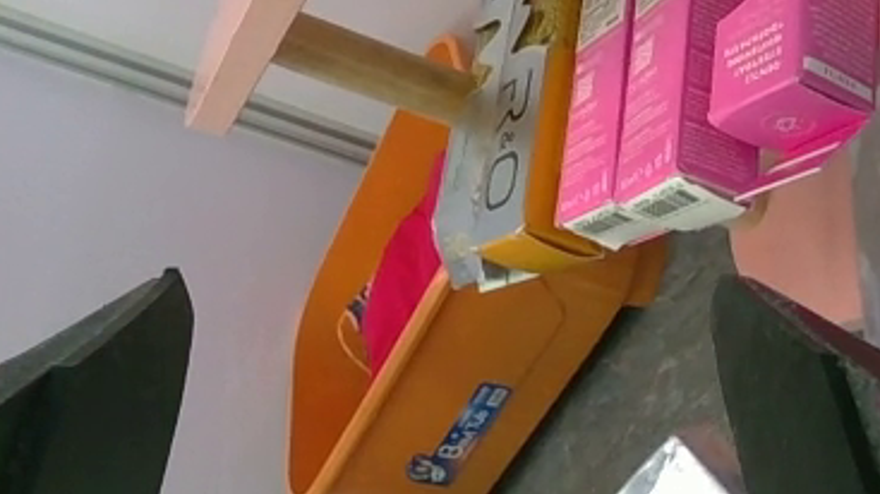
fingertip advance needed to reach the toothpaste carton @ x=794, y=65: 10 centimeters.
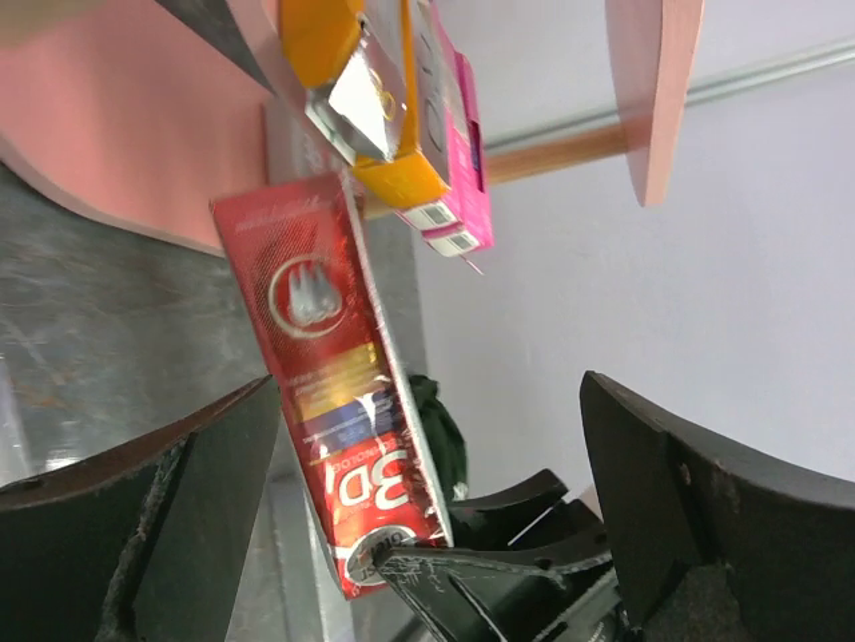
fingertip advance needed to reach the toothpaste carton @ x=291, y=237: 8 centimeters.
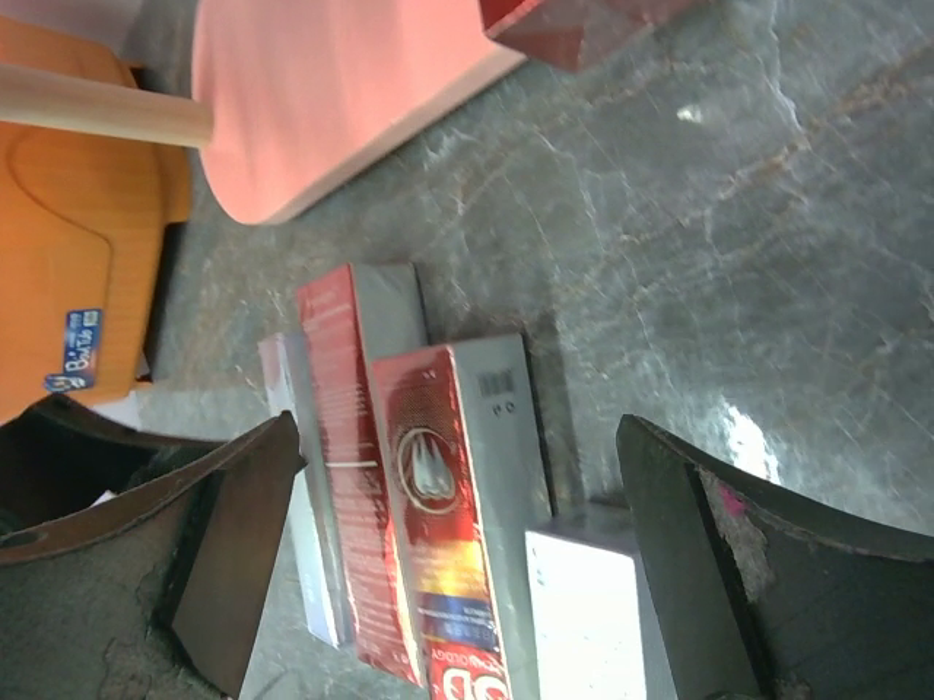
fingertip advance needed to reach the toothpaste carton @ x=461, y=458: 3 centimeters.
